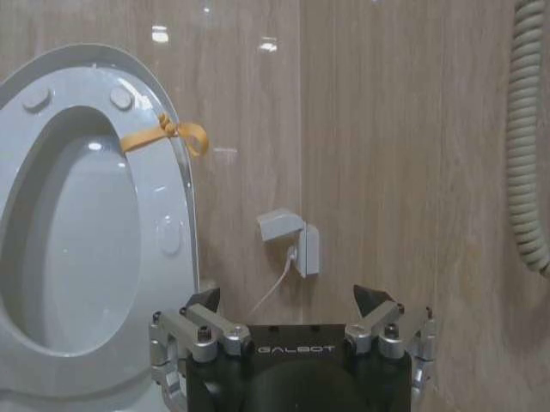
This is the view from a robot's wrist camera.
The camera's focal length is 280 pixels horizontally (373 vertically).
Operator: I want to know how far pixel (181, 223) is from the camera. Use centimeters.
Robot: 44.8
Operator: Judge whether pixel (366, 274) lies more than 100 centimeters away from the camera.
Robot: no
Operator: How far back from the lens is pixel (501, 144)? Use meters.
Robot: 0.301
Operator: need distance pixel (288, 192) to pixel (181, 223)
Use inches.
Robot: 17.3
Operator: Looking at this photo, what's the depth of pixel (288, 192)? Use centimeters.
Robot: 84.0
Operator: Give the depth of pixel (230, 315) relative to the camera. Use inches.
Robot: 31.8
